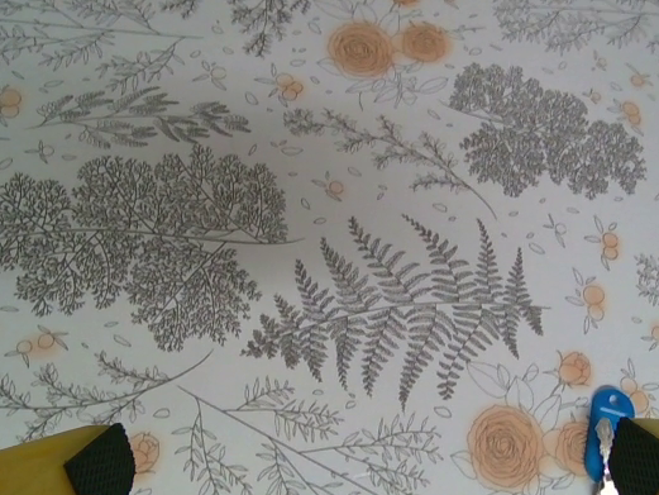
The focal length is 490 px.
<question>Side of the blue tag seen at (611,403) with respect to the end effector: left or right?</question>
<answer>Right</answer>
<question>How far is it, along the gripper's heading, from the fingertips to the blue tag seen at (611,403) in centimeters?</question>
<answer>About 13.2 cm</answer>
<question>how much further forward from the gripper tips to the floral cloth seen at (335,224)
In centimeters, please.</question>
<answer>About 17.8 cm</answer>
